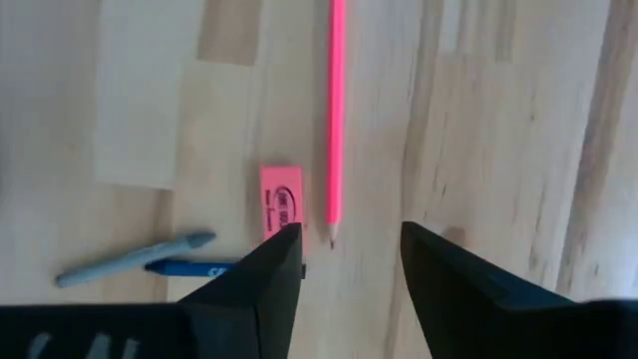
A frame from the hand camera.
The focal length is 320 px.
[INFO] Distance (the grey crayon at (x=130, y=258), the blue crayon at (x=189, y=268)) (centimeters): 3.2
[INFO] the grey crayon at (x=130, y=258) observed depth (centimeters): 17.0
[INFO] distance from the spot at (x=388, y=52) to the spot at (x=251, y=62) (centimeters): 7.1
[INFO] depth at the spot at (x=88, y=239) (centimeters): 17.1
